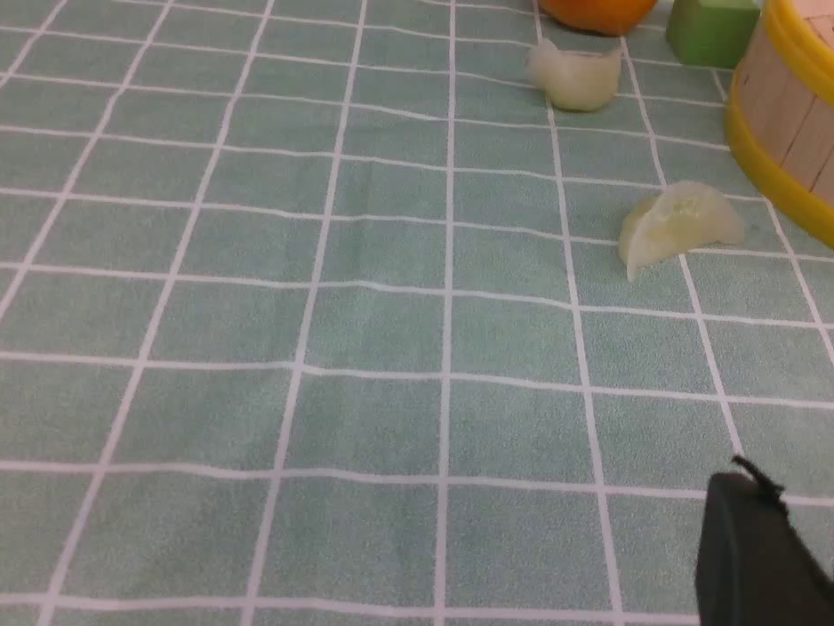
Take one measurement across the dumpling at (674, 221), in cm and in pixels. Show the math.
Physical size ≈ 2.8 cm
Edge pixels: (663, 191), (686, 253)
Size in pixels = √((686 - 663)² + (253 - 191)²) = 66 px
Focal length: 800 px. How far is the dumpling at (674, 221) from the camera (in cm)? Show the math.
Depth = focal length × physical size / size in pixels = 800 × 2.8 / 66 = 33.9 cm
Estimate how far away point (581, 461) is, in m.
0.25
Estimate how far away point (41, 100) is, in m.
0.34
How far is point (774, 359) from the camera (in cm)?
29.4
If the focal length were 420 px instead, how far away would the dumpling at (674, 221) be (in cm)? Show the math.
Depth = focal length × physical size / size in pixels = 420 × 2.8 / 66 = 17.8 cm
